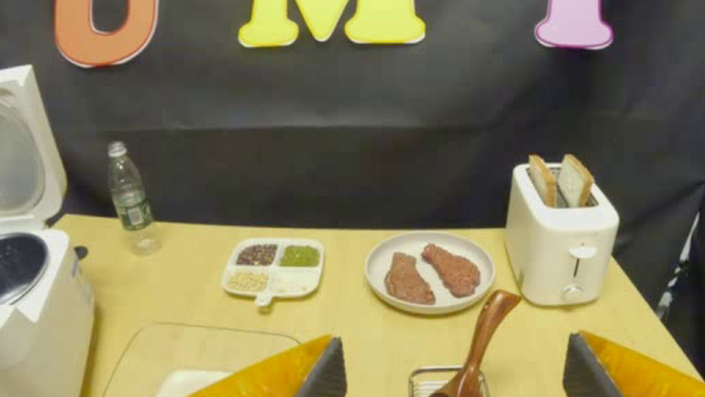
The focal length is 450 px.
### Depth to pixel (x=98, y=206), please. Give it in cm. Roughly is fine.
92 cm.

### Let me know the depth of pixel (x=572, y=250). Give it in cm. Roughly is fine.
53 cm.

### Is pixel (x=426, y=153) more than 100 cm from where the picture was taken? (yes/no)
No.

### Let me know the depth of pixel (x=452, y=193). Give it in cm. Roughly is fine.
90 cm.

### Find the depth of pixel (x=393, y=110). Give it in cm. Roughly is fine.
84 cm.

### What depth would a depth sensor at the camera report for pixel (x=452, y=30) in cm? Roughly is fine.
77 cm.

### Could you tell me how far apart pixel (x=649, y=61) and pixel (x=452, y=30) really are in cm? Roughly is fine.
45 cm.

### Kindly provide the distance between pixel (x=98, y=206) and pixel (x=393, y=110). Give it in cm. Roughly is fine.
72 cm.

